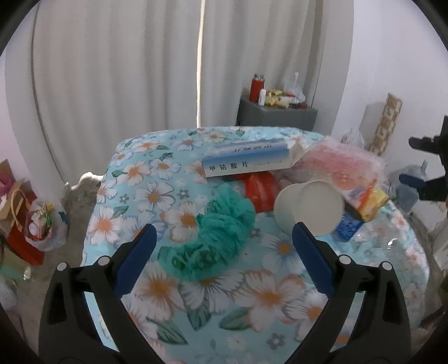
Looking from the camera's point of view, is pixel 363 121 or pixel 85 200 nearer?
pixel 85 200

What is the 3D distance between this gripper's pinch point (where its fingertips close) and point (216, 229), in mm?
29

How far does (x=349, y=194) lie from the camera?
0.154 meters

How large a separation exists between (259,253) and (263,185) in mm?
100

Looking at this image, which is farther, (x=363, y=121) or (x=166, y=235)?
(x=363, y=121)

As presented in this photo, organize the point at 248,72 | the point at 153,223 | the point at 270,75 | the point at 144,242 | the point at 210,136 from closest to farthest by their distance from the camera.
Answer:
the point at 144,242
the point at 153,223
the point at 210,136
the point at 248,72
the point at 270,75

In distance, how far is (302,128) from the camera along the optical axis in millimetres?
1119

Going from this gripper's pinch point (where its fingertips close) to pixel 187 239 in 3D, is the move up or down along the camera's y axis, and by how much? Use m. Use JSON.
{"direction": "down", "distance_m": 0.036}

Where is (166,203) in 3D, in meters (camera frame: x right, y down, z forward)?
(-0.081, 0.035, 0.229)

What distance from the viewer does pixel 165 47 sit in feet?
2.245

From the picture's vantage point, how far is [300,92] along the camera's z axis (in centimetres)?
119.4

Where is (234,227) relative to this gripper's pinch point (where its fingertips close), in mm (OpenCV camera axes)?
(9, 10, 25)

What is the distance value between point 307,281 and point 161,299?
0.153 m

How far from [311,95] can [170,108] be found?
1.157 metres

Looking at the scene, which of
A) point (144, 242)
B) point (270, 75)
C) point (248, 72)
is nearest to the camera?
point (144, 242)

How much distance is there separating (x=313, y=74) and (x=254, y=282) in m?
1.566

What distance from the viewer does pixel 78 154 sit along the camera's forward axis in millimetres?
801

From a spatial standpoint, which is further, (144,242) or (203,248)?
(203,248)

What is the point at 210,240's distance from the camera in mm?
146

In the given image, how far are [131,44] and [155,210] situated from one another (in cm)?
92.8

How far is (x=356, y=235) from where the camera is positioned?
0.635 feet

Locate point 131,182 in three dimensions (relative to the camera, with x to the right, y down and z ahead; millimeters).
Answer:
(-155, 6, 256)

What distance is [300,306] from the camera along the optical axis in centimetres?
12.8

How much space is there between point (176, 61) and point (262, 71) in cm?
65.8

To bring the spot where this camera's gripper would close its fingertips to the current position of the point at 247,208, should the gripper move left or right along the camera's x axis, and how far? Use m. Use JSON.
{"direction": "right", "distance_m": 0.022}

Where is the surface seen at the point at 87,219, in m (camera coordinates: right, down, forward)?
(-0.809, 0.242, 0.750)

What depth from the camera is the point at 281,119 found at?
0.973 m
